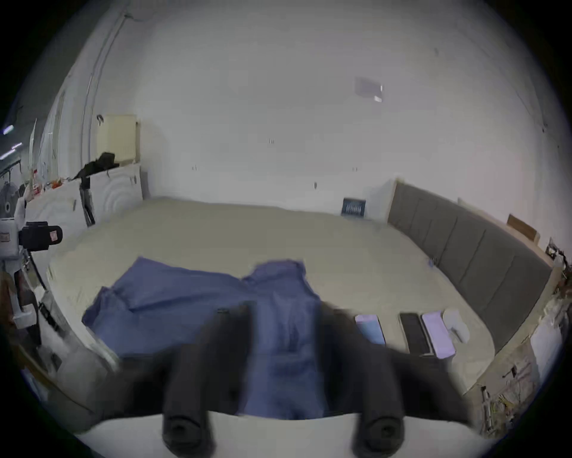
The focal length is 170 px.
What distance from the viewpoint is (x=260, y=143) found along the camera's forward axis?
1089mm

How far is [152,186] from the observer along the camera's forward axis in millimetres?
1294

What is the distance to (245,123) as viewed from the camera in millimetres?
1036

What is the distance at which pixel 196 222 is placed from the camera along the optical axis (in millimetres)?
835

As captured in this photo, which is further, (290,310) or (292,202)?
(292,202)

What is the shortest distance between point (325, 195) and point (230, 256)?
848 mm

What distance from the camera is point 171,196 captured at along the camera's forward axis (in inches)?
51.60

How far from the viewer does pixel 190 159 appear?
1.169 metres

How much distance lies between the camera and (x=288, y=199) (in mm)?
1229

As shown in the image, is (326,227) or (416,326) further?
(326,227)

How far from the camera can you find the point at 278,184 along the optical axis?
3.916ft

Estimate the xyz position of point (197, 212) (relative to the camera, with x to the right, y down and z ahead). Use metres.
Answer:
(-0.565, -0.108, 0.981)

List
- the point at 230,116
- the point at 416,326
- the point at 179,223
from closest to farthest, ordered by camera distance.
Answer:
the point at 416,326, the point at 179,223, the point at 230,116

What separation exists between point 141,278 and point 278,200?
3.302 feet

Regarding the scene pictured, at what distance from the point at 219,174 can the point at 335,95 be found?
40.77 inches

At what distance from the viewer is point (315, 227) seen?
2.984 feet

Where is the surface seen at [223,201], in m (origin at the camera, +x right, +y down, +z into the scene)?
(-0.502, -0.223, 1.281)

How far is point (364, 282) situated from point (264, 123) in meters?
1.129

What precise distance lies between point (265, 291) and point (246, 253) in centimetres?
21.9

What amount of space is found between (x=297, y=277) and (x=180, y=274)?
1.188 feet

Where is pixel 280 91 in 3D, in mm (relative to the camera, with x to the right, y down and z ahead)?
(-41, -954, 922)

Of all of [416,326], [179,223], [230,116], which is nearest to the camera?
[416,326]

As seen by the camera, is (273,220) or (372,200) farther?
(372,200)
